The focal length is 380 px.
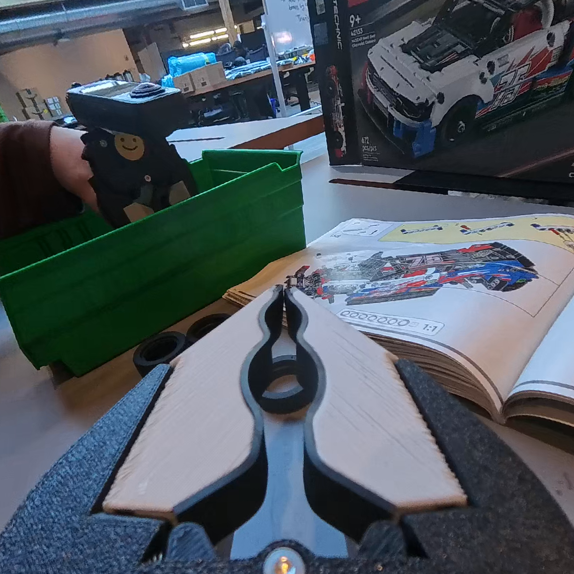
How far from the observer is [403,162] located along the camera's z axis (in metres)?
0.607

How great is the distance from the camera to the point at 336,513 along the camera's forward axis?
0.067 m

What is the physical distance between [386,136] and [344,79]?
11.2 cm

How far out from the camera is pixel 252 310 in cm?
11.8

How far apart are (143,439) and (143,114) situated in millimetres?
260

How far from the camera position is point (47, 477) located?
2.53 inches

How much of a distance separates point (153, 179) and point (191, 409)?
0.325m

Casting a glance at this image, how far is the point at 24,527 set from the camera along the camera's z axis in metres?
0.056

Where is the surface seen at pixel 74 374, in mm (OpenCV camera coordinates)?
(-180, 75, 310)

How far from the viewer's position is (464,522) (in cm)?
5.8

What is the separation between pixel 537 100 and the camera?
1.411 feet

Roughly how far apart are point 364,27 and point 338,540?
63.0 centimetres

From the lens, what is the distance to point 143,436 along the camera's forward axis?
7.3cm

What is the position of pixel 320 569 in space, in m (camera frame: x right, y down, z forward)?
(0.005, 0.039, 0.048)

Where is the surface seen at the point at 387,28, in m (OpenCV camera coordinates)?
(0.132, -0.334, 0.542)

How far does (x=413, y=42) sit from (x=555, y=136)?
0.216 metres

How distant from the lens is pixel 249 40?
4464mm
